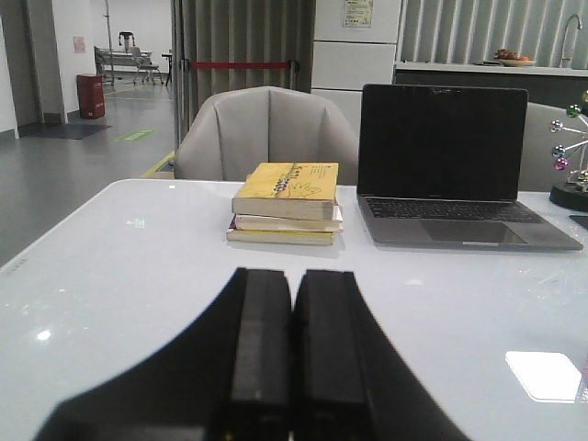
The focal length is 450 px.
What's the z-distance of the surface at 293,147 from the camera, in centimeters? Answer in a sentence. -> Relative to the camera, the surface at 293,147 sits at a depth of 121.1 cm.
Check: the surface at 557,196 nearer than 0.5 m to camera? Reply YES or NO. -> NO
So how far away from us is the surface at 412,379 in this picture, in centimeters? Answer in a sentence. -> The depth of the surface at 412,379 is 7.6 cm.
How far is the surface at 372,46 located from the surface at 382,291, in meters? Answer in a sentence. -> Measured in 3D, the distance from the surface at 372,46 to the surface at 382,291 is 2.941 m.
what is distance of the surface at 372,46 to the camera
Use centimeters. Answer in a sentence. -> Measured from the camera, the surface at 372,46 is 318.5 cm away.
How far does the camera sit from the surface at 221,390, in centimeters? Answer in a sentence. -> From where the picture was taken, the surface at 221,390 is about 6.8 cm away.
